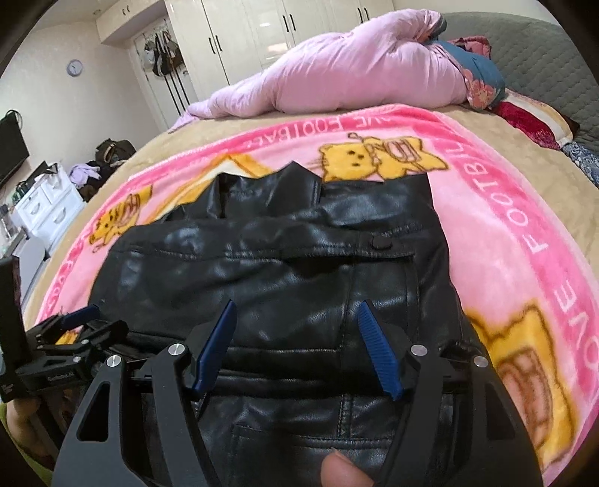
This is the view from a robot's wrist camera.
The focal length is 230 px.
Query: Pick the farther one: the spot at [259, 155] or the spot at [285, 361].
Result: spot at [259, 155]
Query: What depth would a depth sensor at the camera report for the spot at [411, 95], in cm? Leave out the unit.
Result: 52.9
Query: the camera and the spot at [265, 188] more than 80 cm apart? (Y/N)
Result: N
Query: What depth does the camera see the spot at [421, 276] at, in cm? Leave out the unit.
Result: 15.4
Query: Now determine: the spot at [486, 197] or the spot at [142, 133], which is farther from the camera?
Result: spot at [142, 133]
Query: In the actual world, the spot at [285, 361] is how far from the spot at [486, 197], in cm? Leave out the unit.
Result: 30.8
